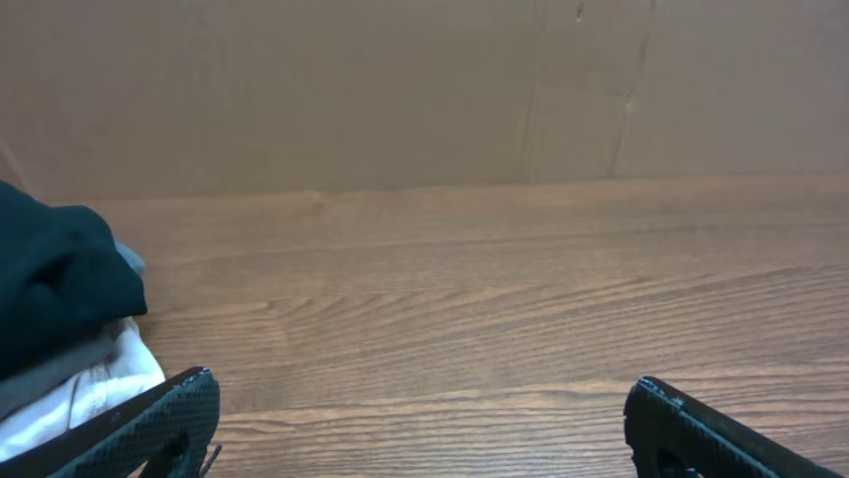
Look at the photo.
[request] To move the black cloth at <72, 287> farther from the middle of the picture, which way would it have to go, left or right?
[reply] left
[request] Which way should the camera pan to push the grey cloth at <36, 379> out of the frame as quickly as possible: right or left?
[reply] right
